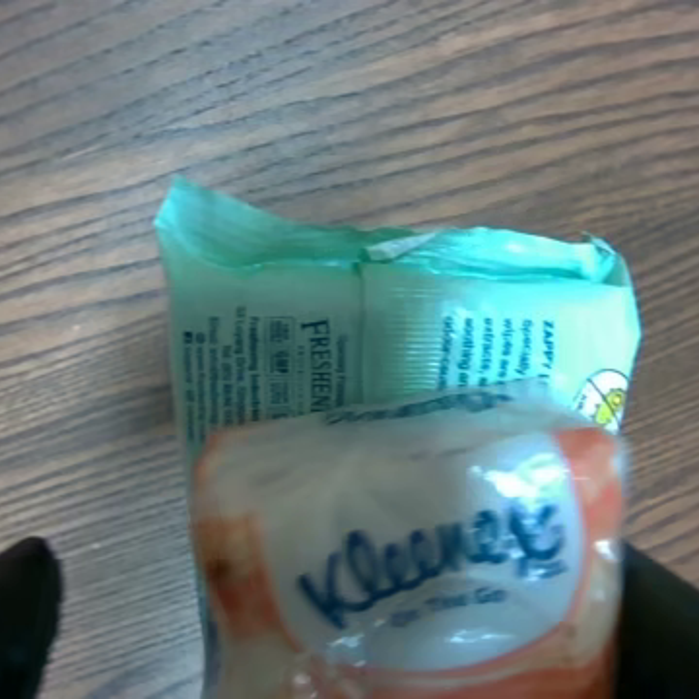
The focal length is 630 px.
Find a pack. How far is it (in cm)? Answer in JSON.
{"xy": [399, 389], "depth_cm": 9.4}
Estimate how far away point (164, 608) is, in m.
0.212
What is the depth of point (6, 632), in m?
0.080
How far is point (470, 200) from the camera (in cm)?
19.8
